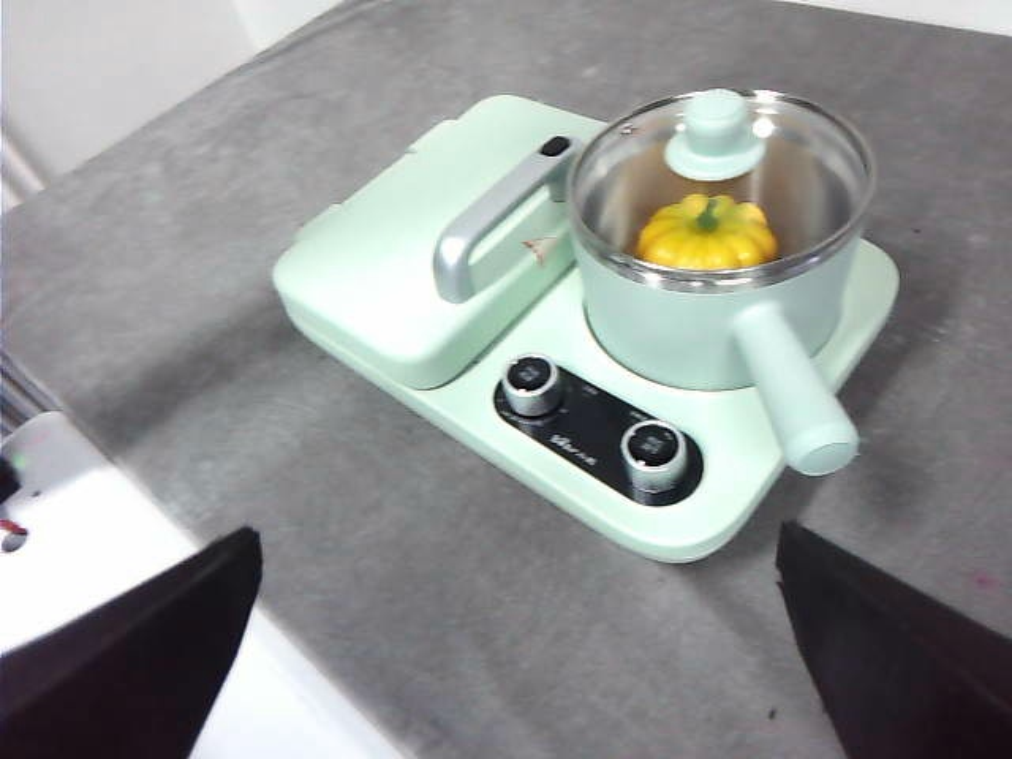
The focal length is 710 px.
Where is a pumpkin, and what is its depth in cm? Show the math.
Pixel: (698, 233)
Endpoints: (643, 228), (773, 236)
Size in pixels = √((773 − 643)² + (236 − 228)²) = 130 px
True size ≈ 7.4 cm
Depth = focal length × true size ÷ size in pixels = 710 × 7.4 ÷ 130 = 40.4 cm
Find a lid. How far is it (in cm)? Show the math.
Pixel: (690, 151)
Endpoints: (570, 191), (872, 191)
Size in pixels = 872 − 570 = 302 px
True size ≈ 15.2 cm
Depth = focal length × true size ÷ size in pixels = 710 × 15.2 ÷ 302 = 35.7 cm
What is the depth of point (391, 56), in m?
0.844
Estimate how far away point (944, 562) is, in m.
0.378
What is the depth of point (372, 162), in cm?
71.2
